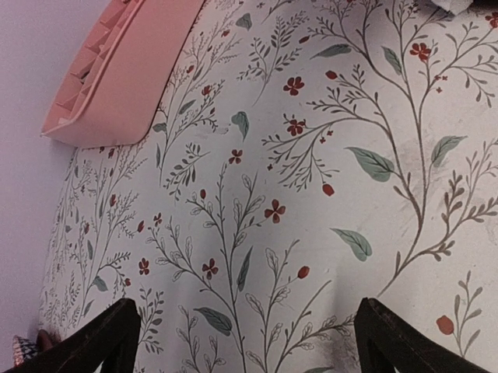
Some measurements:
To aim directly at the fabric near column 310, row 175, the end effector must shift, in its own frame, up.
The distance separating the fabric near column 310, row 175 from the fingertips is 3.7 inches.
